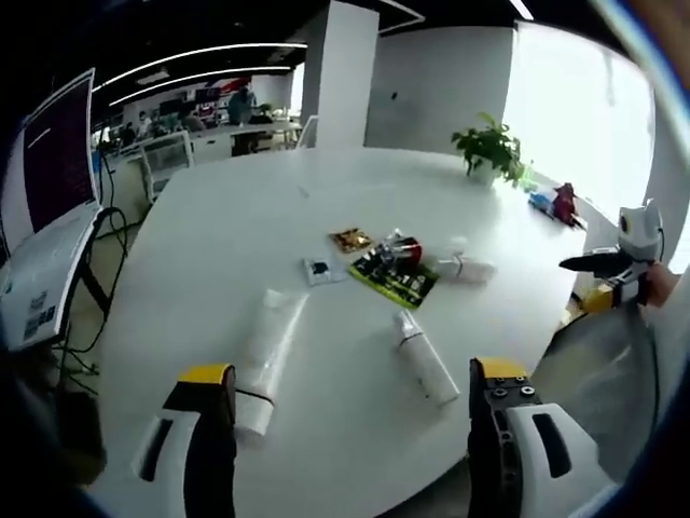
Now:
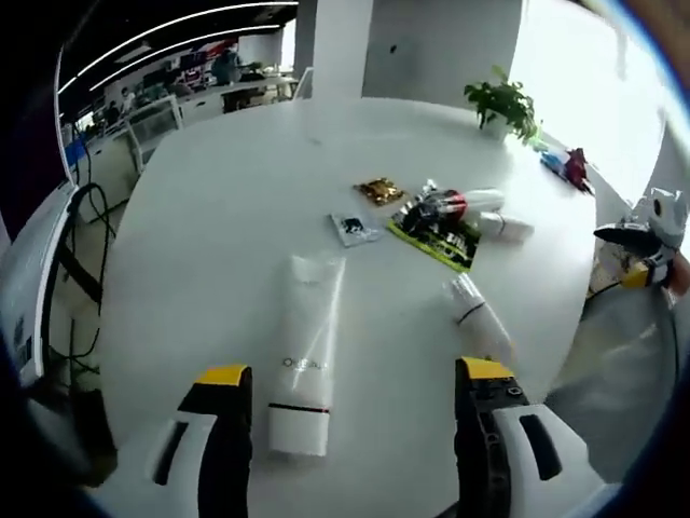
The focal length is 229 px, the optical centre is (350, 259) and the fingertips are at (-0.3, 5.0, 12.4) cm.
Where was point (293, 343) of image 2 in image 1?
[255, 354]
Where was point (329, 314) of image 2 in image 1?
[286, 333]
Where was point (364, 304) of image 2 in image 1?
[318, 330]
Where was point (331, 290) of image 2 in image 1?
[291, 316]
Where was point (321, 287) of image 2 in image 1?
[284, 314]
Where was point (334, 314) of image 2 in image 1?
[290, 334]
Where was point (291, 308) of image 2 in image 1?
[258, 328]
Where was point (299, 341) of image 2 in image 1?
[259, 352]
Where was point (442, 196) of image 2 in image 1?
[401, 243]
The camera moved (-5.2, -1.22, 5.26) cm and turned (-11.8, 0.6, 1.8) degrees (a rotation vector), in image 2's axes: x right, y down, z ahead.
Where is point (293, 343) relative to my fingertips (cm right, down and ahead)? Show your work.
In image 1: (255, 354)
Lens distortion: too large to triangulate
Estimated depth ≈ 16.2 cm
Right of the camera ≈ -4.3 cm
Down from the camera ≈ 6.4 cm
Offset = (right, down, depth) - fingertips = (-4.3, 6.4, 16.2) - (-0.3, 5.0, 12.4) = (-4.0, 1.4, 3.8) cm
Between the fingers? no
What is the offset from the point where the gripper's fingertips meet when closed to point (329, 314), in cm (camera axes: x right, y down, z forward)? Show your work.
In image 1: (286, 333)
Lens distortion: too large to triangulate
Estimated depth ≈ 18.8 cm
Right of the camera ≈ -1.7 cm
Down from the camera ≈ 4.7 cm
Offset = (right, down, depth) - fingertips = (-1.7, 4.7, 18.8) - (-0.3, 5.0, 12.4) = (-1.4, -0.3, 6.4) cm
Between the fingers? no
